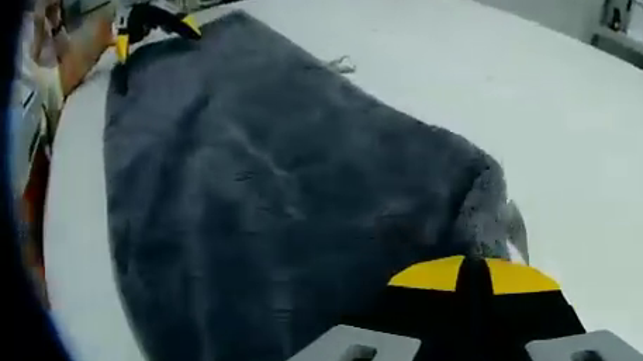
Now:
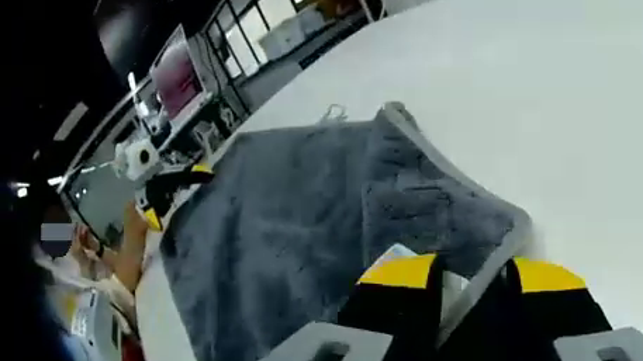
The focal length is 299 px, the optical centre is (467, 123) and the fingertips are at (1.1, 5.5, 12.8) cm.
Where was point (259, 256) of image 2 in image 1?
[217, 162]
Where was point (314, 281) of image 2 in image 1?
[272, 226]
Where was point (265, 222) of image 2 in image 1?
[235, 129]
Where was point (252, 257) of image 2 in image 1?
[208, 157]
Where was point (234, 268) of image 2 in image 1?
[184, 156]
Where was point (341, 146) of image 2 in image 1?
[337, 103]
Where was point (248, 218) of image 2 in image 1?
[218, 111]
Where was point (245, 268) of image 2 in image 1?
[196, 164]
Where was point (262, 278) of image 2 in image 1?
[207, 190]
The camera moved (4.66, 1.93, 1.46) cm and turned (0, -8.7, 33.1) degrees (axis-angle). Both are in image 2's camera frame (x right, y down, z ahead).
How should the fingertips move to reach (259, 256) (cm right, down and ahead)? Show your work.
Match in image 1: (217, 162)
Lens distortion: too large to triangulate
Estimated depth ≈ 18.2 cm
Right of the camera ≈ -17.0 cm
Down from the camera ≈ 10.9 cm
From the fingertips = (right, down, depth) - fingertips = (-17.0, 10.9, 18.2) - (1.1, 5.5, 12.8) = (-18.1, 5.4, 5.4) cm
Is that point where the fingertips would close? no
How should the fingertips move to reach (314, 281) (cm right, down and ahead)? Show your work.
Match in image 1: (272, 226)
Lens distortion: too large to triangulate
Estimated depth ≈ 14.8 cm
Right of the camera ≈ -9.5 cm
Down from the camera ≈ 9.9 cm
From the fingertips = (right, down, depth) - fingertips = (-9.5, 9.9, 14.8) - (1.1, 5.5, 12.8) = (-10.6, 4.4, 2.0) cm
Is that point where the fingertips would close? no
